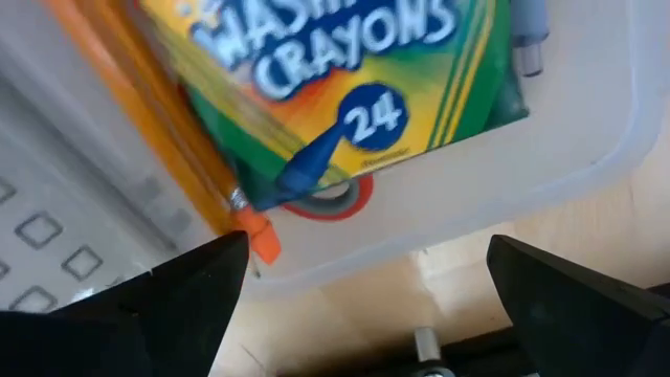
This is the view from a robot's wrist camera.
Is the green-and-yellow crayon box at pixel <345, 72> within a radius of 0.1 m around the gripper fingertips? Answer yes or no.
Yes

